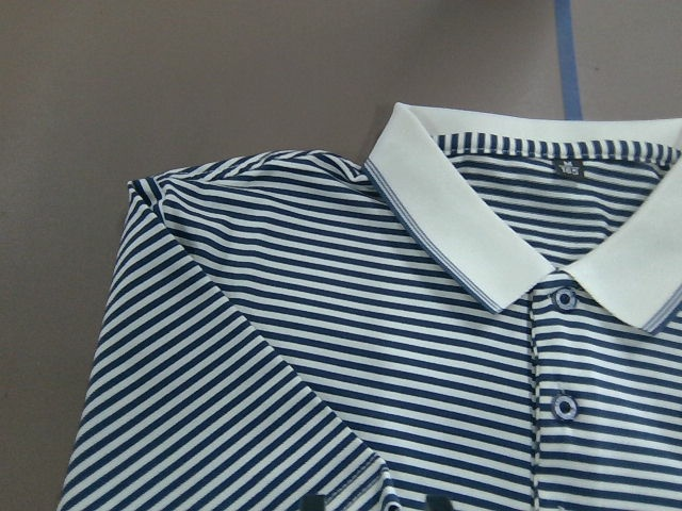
What depth would a depth sensor at the camera report for point [545, 101]? 11.1 inches, roughly.
depth from camera for point [417, 65] Approximately 11.3 inches.
depth of point [326, 201] Roughly 9.8 inches.
Could you tell me how far apart point [45, 172] and point [80, 82] really are? It comes to 2.3 inches.
